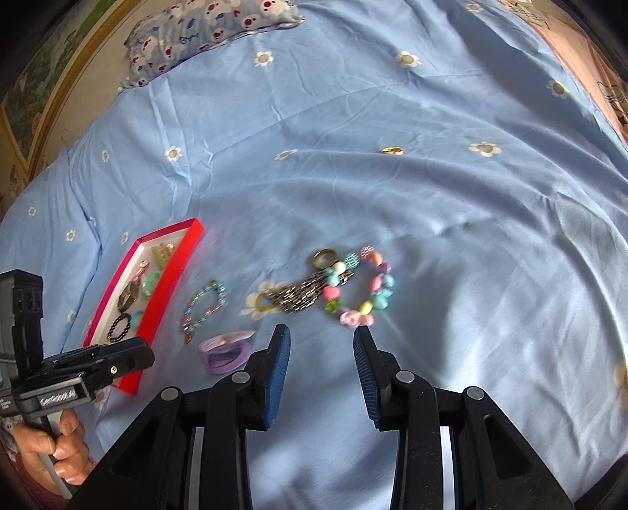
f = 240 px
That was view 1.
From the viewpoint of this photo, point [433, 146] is 0.28m away.
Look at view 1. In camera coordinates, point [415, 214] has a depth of 0.21m.
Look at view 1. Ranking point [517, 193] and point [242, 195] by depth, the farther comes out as point [242, 195].
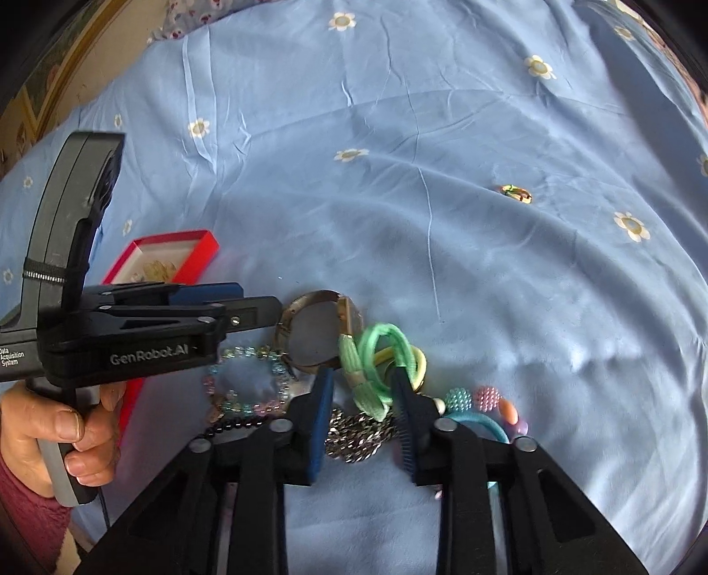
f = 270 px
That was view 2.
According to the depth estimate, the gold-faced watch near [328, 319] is 0.18m from the camera.
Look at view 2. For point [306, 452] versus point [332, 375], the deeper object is point [332, 375].
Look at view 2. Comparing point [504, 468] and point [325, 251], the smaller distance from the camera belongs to point [504, 468].
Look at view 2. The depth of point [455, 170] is 0.25m.
